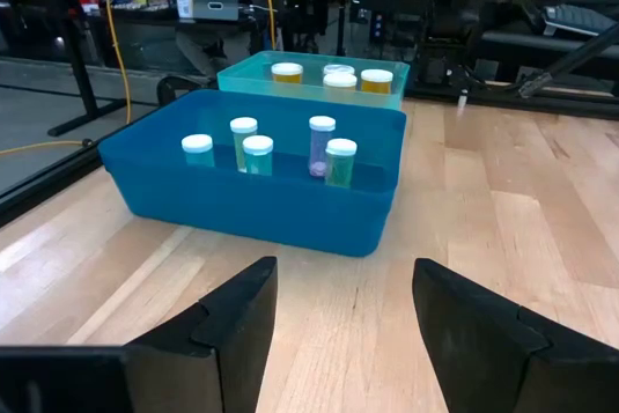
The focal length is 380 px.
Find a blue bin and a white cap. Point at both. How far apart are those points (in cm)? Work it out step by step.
Blue bin: pixel (281, 208), depth ≈ 30.0 cm
White cap: pixel (197, 144), depth ≈ 33.8 cm
Gap in the image plane ≈ 9.9 cm
Depth gap = 33.8 − 30.0 = 3.8 cm
Distance = √(gap in the image plane² + depth gap²) = √(9.9² + 3.8²) = 10.6 cm
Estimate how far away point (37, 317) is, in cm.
25.3
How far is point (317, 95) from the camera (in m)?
0.47
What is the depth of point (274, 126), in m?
0.46
